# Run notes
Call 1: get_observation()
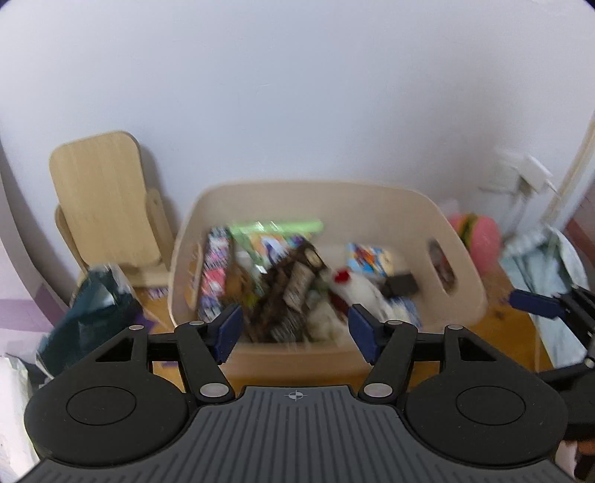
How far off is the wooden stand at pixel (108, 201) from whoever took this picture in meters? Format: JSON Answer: {"estimate_m": 0.281}
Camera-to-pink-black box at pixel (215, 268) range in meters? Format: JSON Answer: {"estimate_m": 0.293}
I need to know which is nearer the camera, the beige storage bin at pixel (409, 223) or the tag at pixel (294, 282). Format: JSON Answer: {"estimate": "tag"}
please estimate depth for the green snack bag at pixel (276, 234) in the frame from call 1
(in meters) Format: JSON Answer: {"estimate_m": 0.354}
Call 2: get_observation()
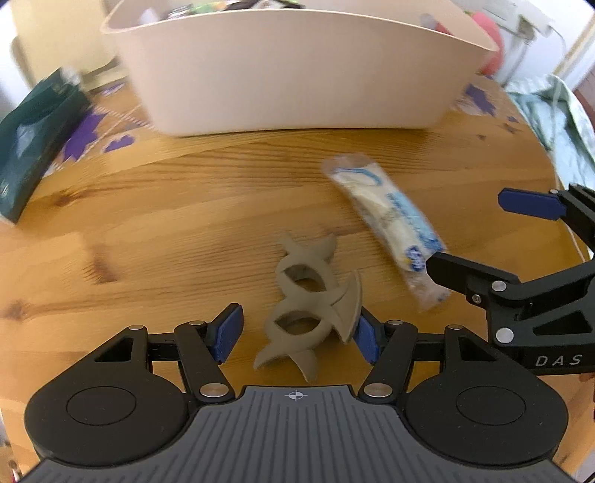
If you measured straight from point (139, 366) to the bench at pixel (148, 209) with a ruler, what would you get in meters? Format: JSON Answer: {"estimate_m": 0.158}
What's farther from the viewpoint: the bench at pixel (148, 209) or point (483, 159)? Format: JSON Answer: {"estimate": "point (483, 159)"}
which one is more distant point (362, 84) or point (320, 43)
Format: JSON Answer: {"estimate": "point (362, 84)"}
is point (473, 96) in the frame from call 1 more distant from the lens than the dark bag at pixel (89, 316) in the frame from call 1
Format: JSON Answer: {"estimate": true}
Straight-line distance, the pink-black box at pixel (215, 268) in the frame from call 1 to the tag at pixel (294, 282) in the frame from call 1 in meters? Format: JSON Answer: {"estimate_m": 0.090}
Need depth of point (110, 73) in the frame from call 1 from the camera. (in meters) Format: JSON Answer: {"estimate_m": 0.190}
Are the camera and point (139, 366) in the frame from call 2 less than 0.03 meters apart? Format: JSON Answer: {"estimate": false}
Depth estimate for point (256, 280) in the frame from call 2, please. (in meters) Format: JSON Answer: {"estimate_m": 0.182}
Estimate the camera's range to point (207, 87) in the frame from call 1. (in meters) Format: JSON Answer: {"estimate_m": 0.260}
